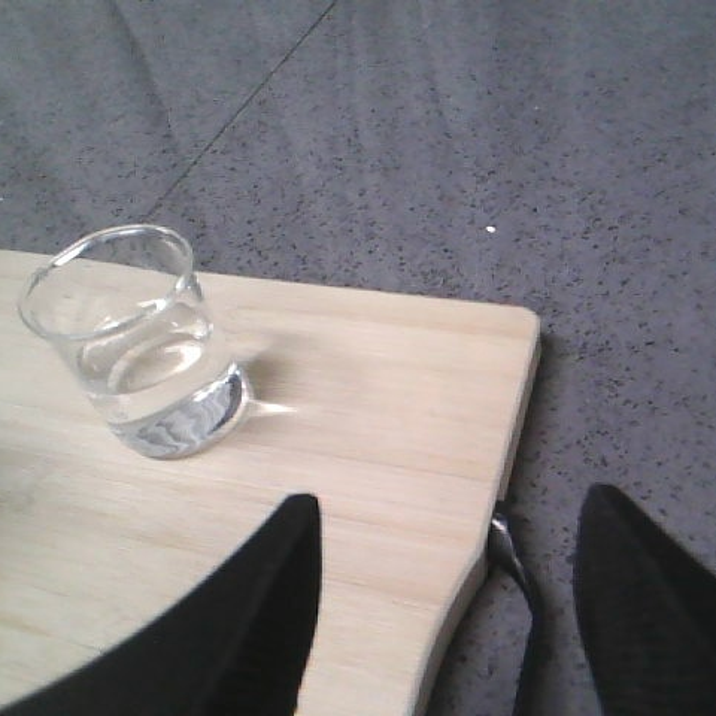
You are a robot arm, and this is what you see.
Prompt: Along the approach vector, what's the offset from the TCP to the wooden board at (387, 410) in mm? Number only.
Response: 118

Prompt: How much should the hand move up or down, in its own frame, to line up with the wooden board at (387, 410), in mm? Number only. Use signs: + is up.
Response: -34

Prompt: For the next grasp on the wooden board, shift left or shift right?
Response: left

